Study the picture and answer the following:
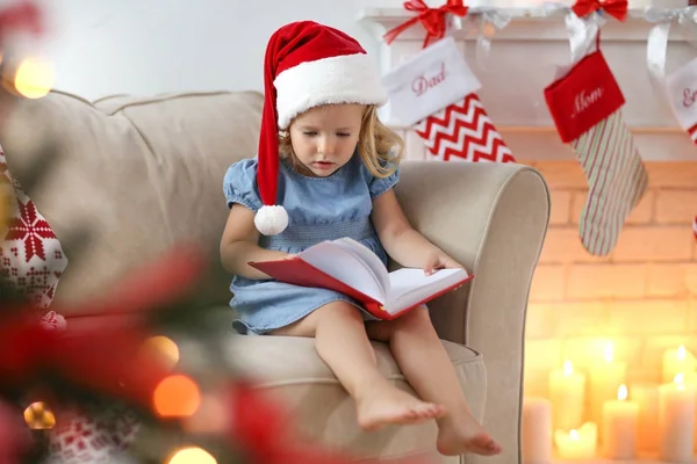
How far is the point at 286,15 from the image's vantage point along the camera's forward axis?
236 cm

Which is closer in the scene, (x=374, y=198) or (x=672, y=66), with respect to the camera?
(x=374, y=198)

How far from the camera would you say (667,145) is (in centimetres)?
244

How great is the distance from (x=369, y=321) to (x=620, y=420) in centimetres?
108

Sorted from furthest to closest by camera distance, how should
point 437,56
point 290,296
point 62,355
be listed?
point 437,56 > point 290,296 > point 62,355

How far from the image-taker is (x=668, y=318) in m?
2.59

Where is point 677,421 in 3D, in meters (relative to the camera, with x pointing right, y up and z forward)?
(0.83, -0.48, 2.27)

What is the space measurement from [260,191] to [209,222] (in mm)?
222

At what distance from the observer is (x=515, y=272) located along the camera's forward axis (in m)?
1.62

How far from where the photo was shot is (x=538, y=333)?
8.32 feet

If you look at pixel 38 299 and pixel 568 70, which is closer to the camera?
pixel 38 299

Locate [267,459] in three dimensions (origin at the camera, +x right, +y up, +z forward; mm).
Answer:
(-29, -83, 327)

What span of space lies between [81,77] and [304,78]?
964 mm

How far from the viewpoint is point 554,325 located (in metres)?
2.54

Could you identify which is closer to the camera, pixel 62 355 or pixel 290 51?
pixel 62 355

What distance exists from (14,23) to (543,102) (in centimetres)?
215

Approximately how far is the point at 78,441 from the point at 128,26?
2080mm

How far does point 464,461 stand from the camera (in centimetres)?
163

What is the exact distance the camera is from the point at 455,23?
2.24m

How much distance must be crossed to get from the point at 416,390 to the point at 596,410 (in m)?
1.26

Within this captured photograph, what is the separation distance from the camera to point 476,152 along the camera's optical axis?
2225mm

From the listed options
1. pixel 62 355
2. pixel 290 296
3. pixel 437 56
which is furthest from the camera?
pixel 437 56

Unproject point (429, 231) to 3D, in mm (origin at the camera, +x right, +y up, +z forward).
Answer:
(147, 1, 1650)
